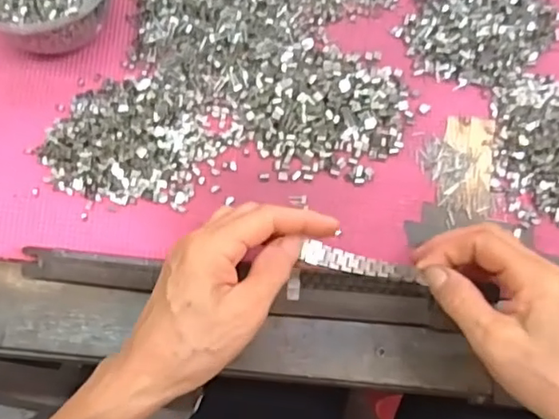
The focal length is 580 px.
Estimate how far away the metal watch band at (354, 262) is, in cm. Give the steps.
Edge pixels: (300, 250), (424, 285)
Physical size ≈ 7.7 cm
Size in pixels = sqrt((424 - 300)^2 + (285 - 250)^2) = 129 px
Distance from the camera = focal length * physical size / size in pixels = 580 * 7.7 / 129 = 34.6 cm
